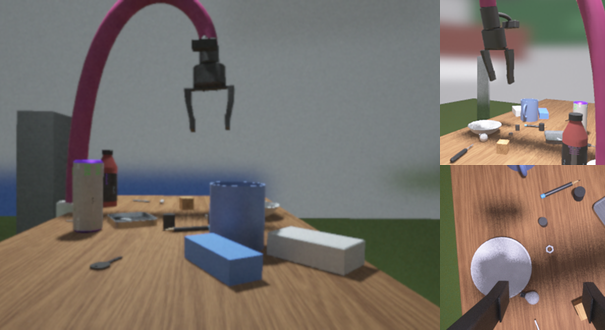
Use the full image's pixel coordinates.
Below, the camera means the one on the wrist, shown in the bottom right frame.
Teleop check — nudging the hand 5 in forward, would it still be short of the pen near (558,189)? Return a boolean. true
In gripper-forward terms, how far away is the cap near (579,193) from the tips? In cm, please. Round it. Close to 23 cm.
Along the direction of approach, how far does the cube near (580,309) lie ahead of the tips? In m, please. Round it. About 0.15 m, forward only.
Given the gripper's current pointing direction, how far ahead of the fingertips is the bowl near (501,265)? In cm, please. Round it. Roughly 21 cm.
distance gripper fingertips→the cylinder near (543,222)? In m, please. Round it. 0.22 m from the fingertips.
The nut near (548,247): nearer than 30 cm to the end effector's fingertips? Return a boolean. true
